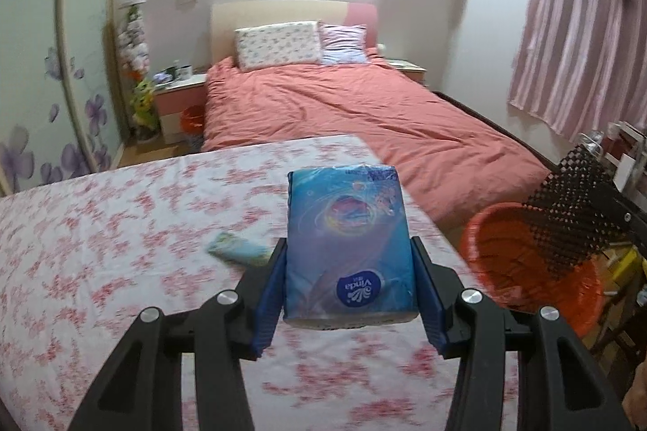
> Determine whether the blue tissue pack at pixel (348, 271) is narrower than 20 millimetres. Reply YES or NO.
NO.
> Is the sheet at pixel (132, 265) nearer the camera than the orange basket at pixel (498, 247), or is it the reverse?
The sheet.
